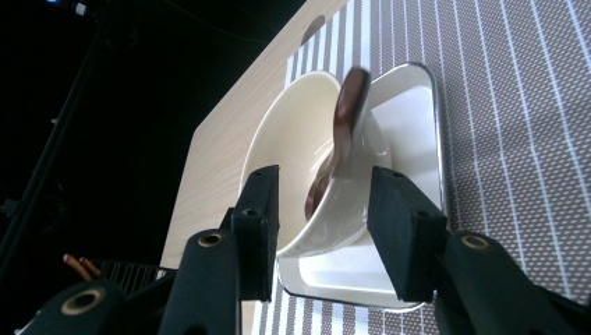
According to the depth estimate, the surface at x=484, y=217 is 0.148 metres from the camera.
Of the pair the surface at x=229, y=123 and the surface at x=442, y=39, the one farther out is the surface at x=229, y=123.
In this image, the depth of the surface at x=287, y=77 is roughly 0.405 metres.
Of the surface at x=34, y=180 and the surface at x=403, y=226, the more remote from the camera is the surface at x=34, y=180.
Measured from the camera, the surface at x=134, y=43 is 1.343 metres away.
